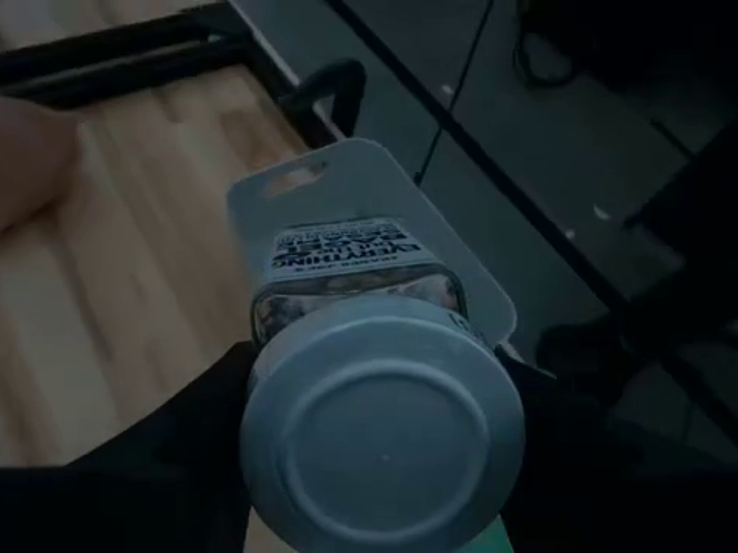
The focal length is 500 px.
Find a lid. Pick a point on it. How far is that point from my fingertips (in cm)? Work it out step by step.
Where the fingertips would meet: pixel (375, 364), depth ~ 10.9 cm
Lid: pixel (382, 427), depth ~ 7.3 cm
Ahead = object depth - fingertip depth = 7.3 - 10.9 = -3.6 cm
Right of the fingertips ~ -0.2 cm
Down from the fingertips ~ 0.3 cm
Total distance = sqrt(ahead**2 + right**2 + down**2) = sqrt((-3.6)**2 + (-0.2)**2 + 0.3**2) = 3.6 cm
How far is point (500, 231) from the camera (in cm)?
160.8
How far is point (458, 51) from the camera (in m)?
2.045
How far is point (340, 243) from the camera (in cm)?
12.3
